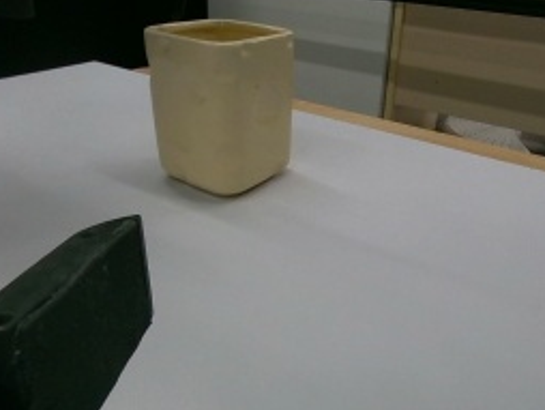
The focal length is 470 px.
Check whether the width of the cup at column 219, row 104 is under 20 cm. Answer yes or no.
yes

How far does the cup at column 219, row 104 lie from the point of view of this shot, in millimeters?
~299 mm

